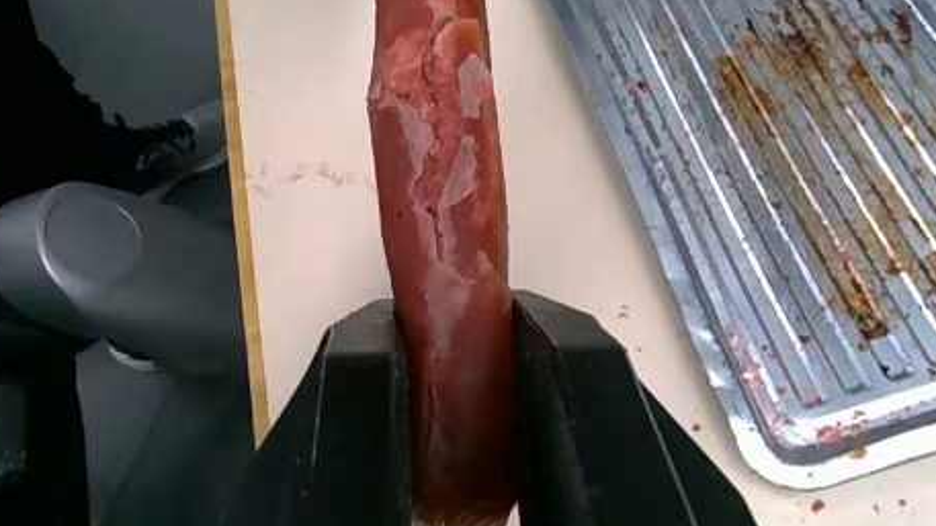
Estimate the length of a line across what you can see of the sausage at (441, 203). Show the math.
Physical size ≈ 1.4 cm
Opposite edges: (379, 210), (505, 196)
Size in the image = √((505 − 379)² + (210 − 196)²) = 127 px
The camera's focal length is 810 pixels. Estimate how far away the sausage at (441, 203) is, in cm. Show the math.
Distance from the camera = focal length × physical size ÷ size in the image = 810 × 1.4 ÷ 127 = 8.9 cm
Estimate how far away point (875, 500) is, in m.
0.201
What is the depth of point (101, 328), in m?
0.441
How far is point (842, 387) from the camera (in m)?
0.209
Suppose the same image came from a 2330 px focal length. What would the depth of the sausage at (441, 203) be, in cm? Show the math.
Distance from the camera = focal length × physical size ÷ size in the image = 2330 × 1.4 ÷ 127 = 25.7 cm
